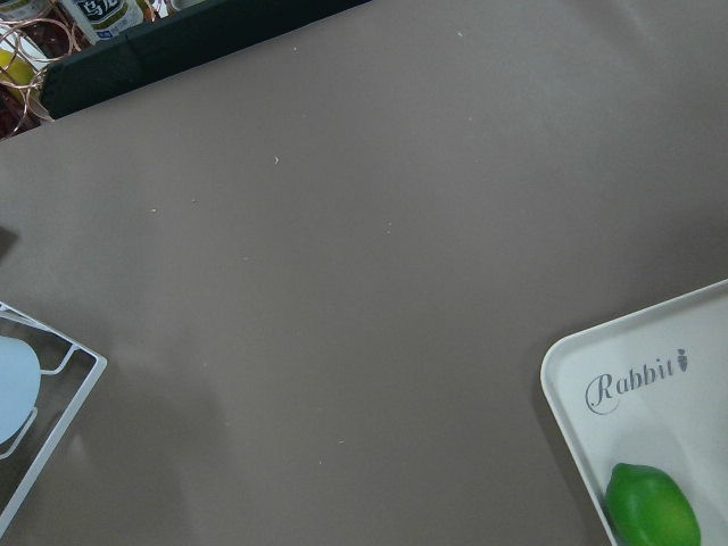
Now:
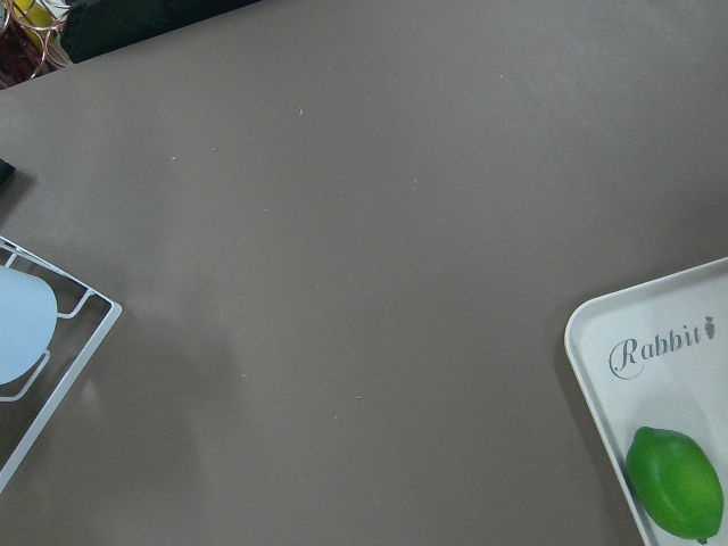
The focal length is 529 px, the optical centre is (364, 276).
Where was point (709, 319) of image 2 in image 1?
[681, 351]
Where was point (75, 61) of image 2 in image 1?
[56, 117]
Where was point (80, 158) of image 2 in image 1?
[62, 213]
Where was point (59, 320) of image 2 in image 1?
[44, 377]
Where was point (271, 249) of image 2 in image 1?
[252, 297]
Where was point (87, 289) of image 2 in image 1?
[71, 344]
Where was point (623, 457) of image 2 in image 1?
[603, 493]
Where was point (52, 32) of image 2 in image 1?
[32, 89]
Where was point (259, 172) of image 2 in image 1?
[239, 221]
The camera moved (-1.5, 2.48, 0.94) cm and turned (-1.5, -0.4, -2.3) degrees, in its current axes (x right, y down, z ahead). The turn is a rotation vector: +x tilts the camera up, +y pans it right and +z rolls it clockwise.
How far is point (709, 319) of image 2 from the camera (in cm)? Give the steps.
In image 1: (681, 351)
Lens distortion: small
Corrected for the turn = (681, 351) rotated by (1.5, 0.4, 2.3) degrees = (682, 350)
Parallax in y = 350 − 319 = 31 px
Pixels from centre = 350 − 276 = 74 px
Depth = (focal length × move down − pixels from centre × move ahead) / parallax = (529 × 2.48 − 74 × 0.94) / 31 = (1311.92 − 69.56) / 31 = 1242.36 / 31 = 40.1 cm
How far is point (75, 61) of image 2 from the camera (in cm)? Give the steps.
In image 1: (56, 117)
Lens distortion: small
Corrected for the turn = (56, 117) rotated by (1.5, 0.4, 2.3) degrees = (65, 90)
Parallax in y = 90 − 61 = 29 px
Pixels from centre = 90 − 276 = -186 px
Depth = (focal length × move down − pixels from centre × move ahead) / parallax = (529 × 2.48 − (-186) × 0.94) / 29 = (1311.92 − (-174.84)) / 29 = 1486.76 / 29 = 51.3 cm
